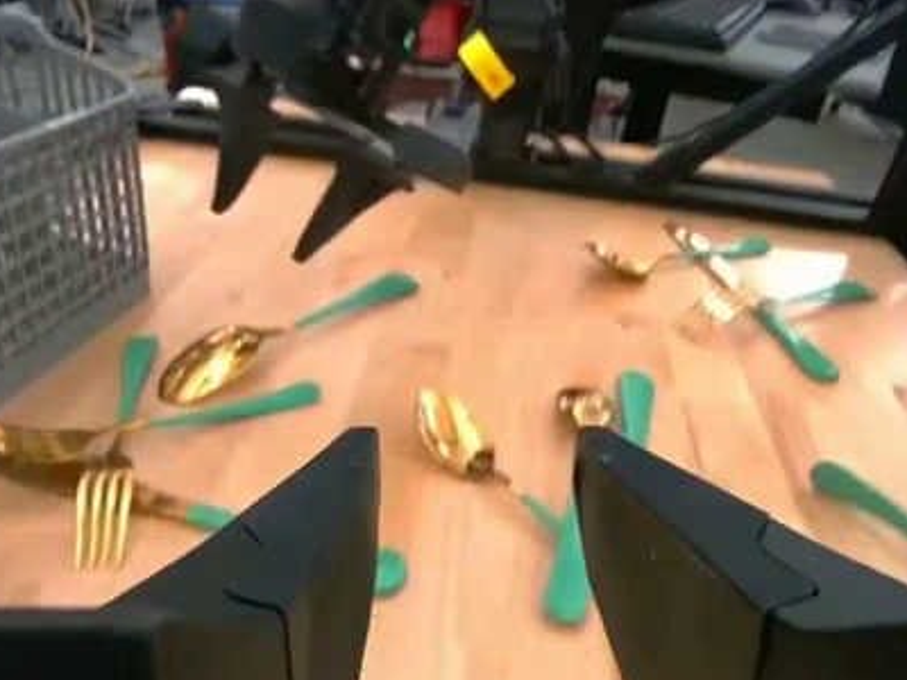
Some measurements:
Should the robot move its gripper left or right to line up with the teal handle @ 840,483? right
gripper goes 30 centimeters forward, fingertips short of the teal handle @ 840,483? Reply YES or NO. NO
